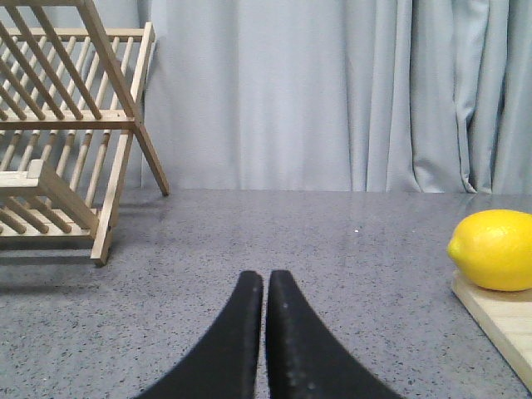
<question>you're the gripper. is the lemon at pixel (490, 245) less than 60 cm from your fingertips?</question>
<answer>Yes.</answer>
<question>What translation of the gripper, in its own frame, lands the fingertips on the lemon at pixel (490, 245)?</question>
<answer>17.3 cm right / 8.3 cm down / 17.8 cm forward.</answer>
